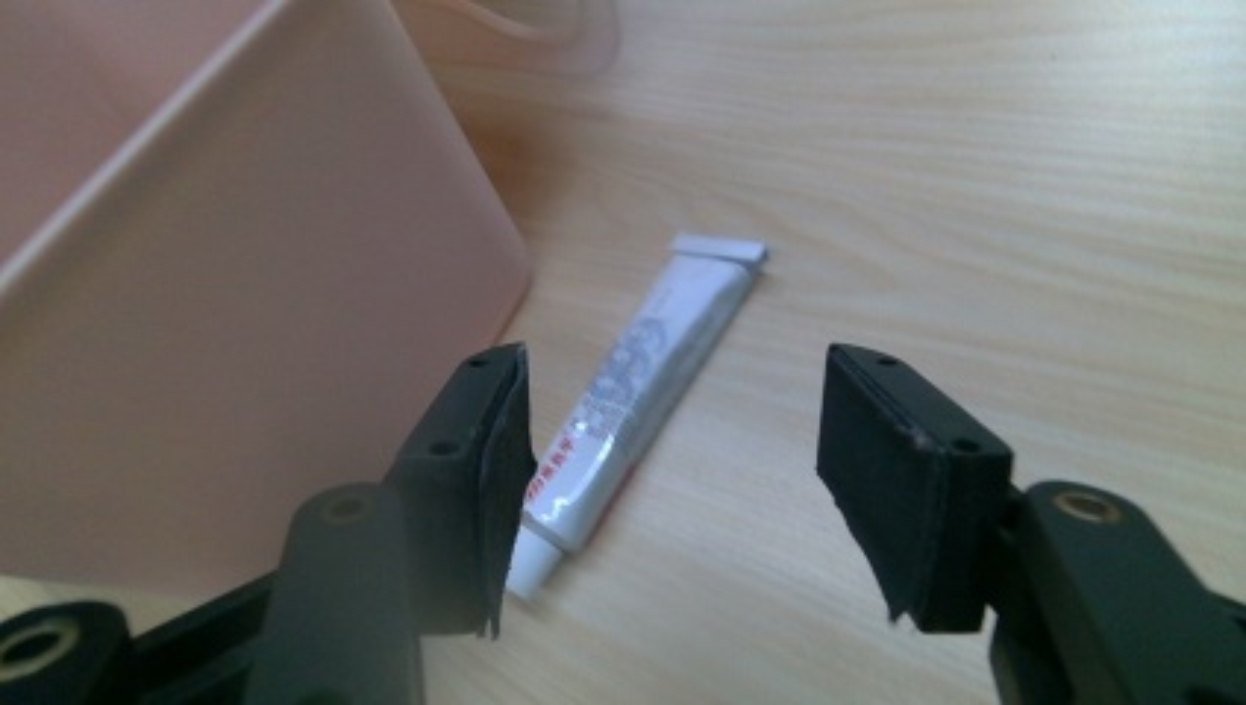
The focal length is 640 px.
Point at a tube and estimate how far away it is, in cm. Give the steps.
Position in the image: (633, 398)
Edges: (589, 389), (657, 431)
Span in the image = sqrt((657 - 589)^2 + (431 - 389)^2) = 80 px
Physical span: about 2.4 cm
Distance = focal length * physical span / span in the image = 640 * 2.4 / 80 = 19.2 cm
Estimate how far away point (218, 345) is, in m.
0.14
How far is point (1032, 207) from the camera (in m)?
0.21
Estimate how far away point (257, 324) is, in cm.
15.0
